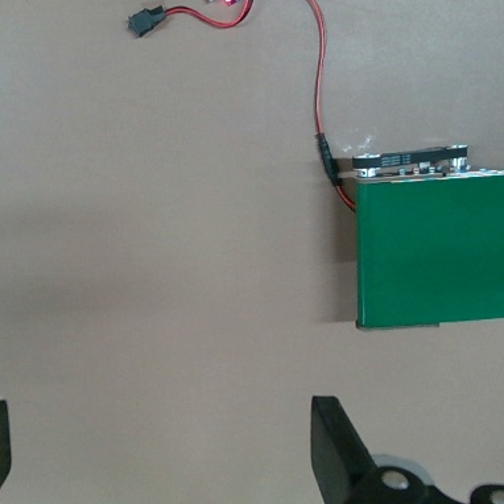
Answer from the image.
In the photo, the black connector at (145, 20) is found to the left of the gripper.
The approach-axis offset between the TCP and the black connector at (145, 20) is 0.374 meters.
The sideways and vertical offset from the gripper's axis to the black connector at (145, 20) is 0.041 meters left and 0.229 meters up.
